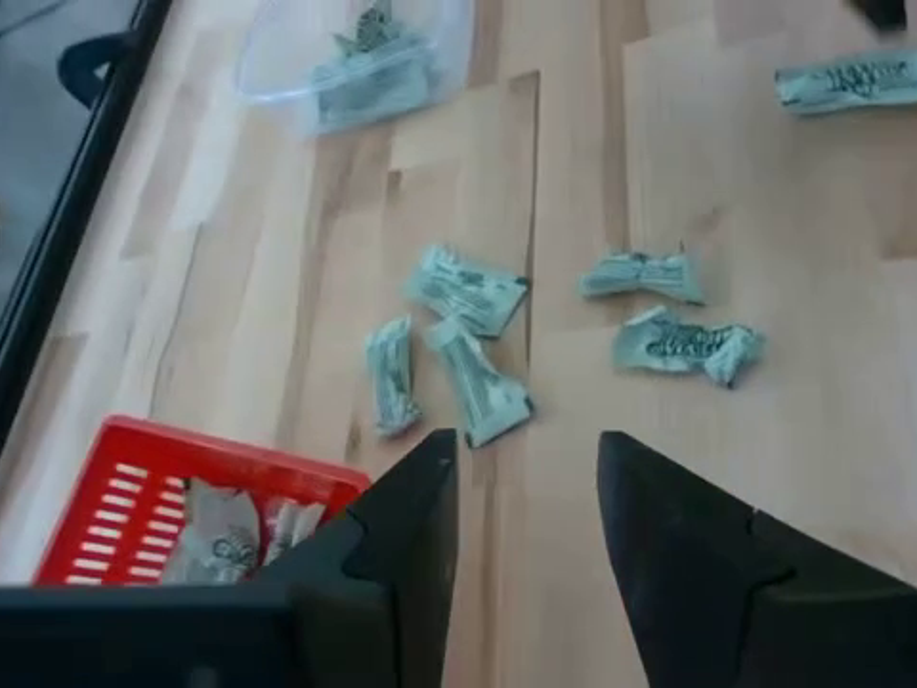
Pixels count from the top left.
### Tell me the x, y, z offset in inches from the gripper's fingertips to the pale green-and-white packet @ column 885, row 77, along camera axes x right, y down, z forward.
(5.9, -4.9, 5.0)

